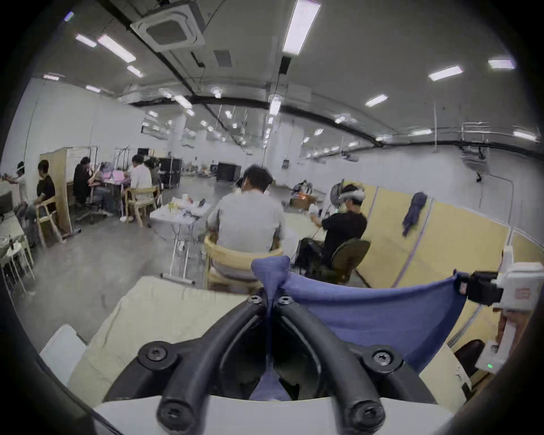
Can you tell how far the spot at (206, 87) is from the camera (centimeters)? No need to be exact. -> The camera is 453cm from the spot at (206, 87).
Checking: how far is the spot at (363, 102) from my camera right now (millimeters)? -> Approximately 4809mm.
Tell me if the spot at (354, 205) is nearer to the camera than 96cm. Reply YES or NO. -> NO
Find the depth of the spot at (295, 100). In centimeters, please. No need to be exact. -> Somewhere near 521cm.
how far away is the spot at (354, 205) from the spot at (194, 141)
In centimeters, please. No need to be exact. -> Around 684cm, point to point.
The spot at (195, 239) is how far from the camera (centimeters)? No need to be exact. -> Roughly 163cm from the viewpoint.
